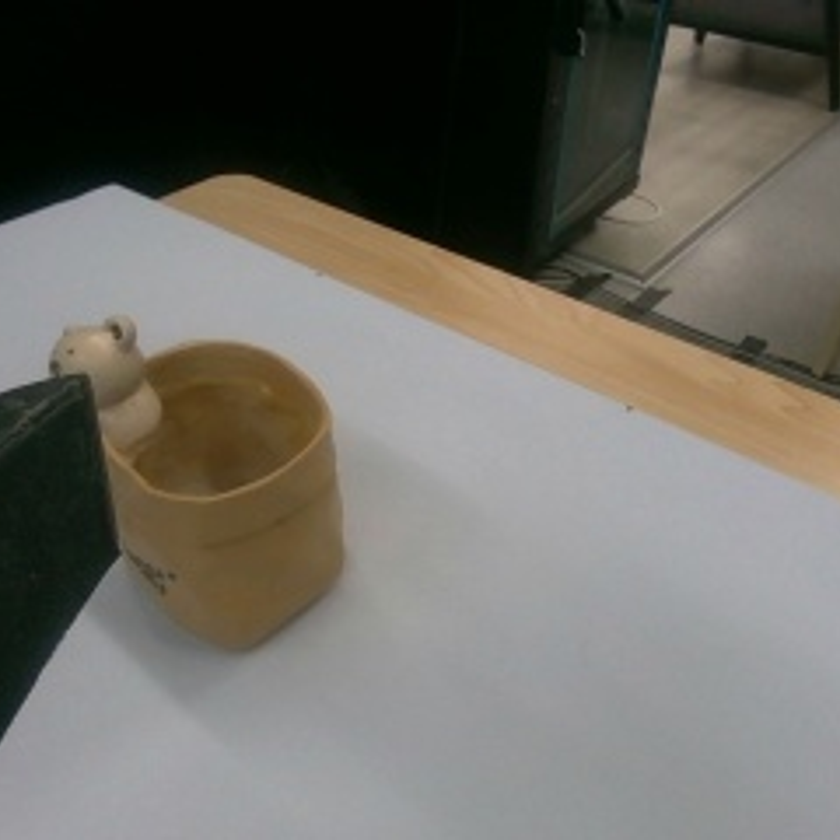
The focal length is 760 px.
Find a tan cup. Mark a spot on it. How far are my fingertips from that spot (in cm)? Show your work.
Where the fingertips would meet: pixel (493, 464), depth ≈ 11.2 cm
Tan cup: pixel (218, 383), depth ≈ 26.7 cm
Forward = object depth − fingertip depth = 26.7 − 11.2 = 15.5 cm
Right of the fingertips ≈ -8.4 cm
Down from the fingertips ≈ -1.9 cm
Distance = √(forward² + right² + down²) = √(15.5² + (-8.4)² + (-1.9)²) = 17.7 cm
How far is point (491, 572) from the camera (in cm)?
28.7
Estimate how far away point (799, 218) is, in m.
2.163
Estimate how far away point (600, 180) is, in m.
1.885
